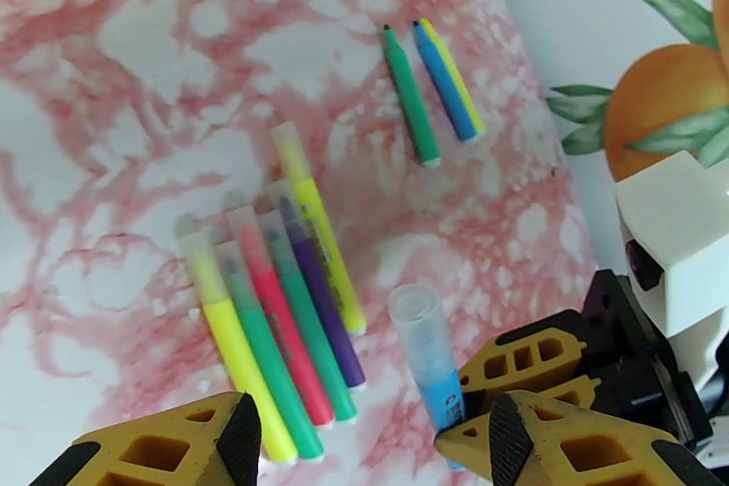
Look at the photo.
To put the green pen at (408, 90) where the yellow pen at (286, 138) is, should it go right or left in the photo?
Left
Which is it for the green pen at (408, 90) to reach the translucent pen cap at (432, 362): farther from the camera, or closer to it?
Closer
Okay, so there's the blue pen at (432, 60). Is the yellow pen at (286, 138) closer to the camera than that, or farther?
Closer
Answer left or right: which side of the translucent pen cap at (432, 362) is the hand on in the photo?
Left
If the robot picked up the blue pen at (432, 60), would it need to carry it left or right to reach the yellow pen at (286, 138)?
Left
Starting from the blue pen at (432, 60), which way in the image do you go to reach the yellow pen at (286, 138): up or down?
Down
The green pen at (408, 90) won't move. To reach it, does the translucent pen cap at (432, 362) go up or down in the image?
Up
